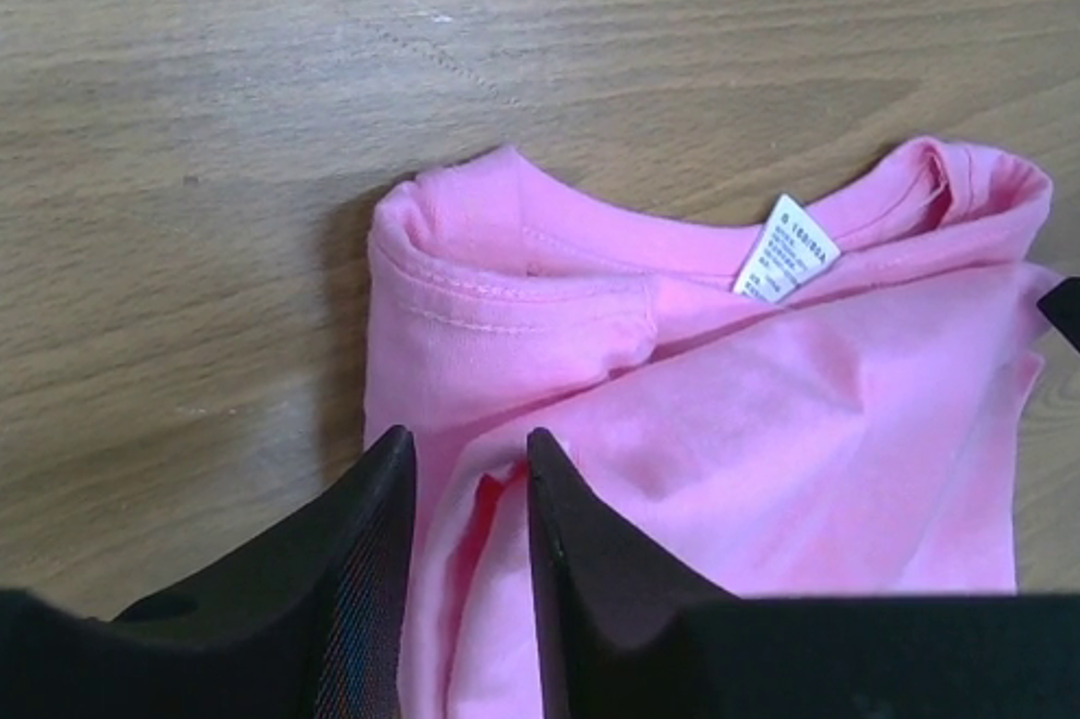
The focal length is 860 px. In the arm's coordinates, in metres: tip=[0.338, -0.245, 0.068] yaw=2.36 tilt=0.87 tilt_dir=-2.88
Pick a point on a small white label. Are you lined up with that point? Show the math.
Small white label: pixel (793, 251)
Going straight down, the gripper lands at: (382, 404)
Error right in the picture: about 0.132 m
Error up in the picture: about 0.028 m
Picture right, in the arm's axes = (cos(yaw), sin(yaw)) = (cos(2.36), sin(2.36)) = (-0.710, 0.704)
Picture up, in the arm's axes = (-sin(yaw), cos(yaw)) = (-0.704, -0.710)
Move = error right * picture right + error up * picture up = 0.132 * (-0.710, 0.704) + 0.028 * (-0.704, -0.710) = (-0.113, 0.073) m
Target = tip + move = (0.338, -0.245) + (-0.113, 0.073) = (0.225, -0.172) m
Length of the move = sqrt((-0.113)^2 + 0.073^2) = 0.135 m
Lined up (within 0.02 m)? 0.135 >= 0.02, so no
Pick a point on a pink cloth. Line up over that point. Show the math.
Pink cloth: pixel (813, 443)
Going straight down, the gripper lands at: (382, 404)
Error right in the picture: about 0.097 m
Error up in the picture: about -0.015 m
Picture right, in the arm's axes = (cos(yaw), sin(yaw)) = (cos(2.36), sin(2.36)) = (-0.710, 0.704)
Picture up, in the arm's axes = (-sin(yaw), cos(yaw)) = (-0.704, -0.710)
Move = error right * picture right + error up * picture up = 0.097 * (-0.710, 0.704) + (-0.015) * (-0.704, -0.710) = (-0.058, 0.079) m
Target = tip + move = (0.338, -0.245) + (-0.058, 0.079) = (0.280, -0.166) m
Length of the move = sqrt((-0.058)^2 + 0.079^2) = 0.098 m
Lined up already (within 0.02 m)? 0.098 >= 0.02, so no
